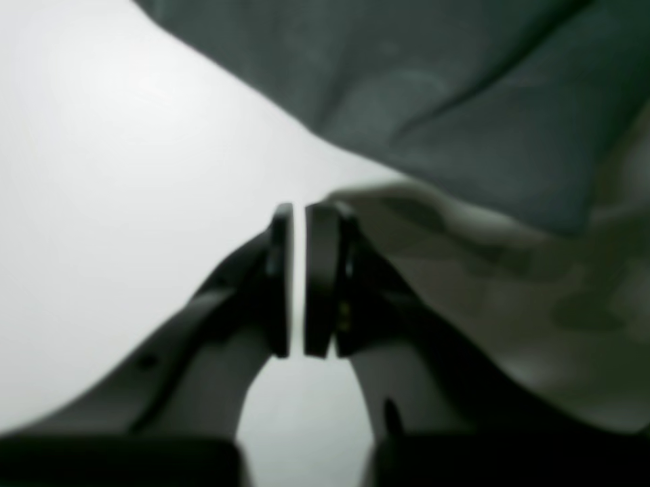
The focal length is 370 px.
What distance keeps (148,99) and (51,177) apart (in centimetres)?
5.0

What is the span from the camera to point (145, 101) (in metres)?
0.110

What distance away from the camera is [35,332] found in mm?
160

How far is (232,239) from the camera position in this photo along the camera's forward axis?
0.128 metres

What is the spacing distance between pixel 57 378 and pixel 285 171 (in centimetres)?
15.8

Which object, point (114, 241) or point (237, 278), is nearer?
point (237, 278)

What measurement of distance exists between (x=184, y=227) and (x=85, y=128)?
4.4 cm

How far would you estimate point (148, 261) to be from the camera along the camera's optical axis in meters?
0.136

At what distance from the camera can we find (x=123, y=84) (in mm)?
109

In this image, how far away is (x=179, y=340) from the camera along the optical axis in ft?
0.209

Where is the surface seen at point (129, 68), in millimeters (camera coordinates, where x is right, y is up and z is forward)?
(-58, 52, 107)

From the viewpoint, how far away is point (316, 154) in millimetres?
113

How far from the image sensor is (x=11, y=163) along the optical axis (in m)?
0.125

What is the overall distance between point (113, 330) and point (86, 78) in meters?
0.100

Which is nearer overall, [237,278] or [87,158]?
[237,278]

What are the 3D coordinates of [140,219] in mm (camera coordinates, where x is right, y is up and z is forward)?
(-66, 9, 128)

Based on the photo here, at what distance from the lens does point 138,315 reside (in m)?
0.148

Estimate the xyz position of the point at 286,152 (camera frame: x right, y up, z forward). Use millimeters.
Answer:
(-12, 28, 113)

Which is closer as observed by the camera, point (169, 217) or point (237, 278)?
point (237, 278)

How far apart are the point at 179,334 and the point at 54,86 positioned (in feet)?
0.326
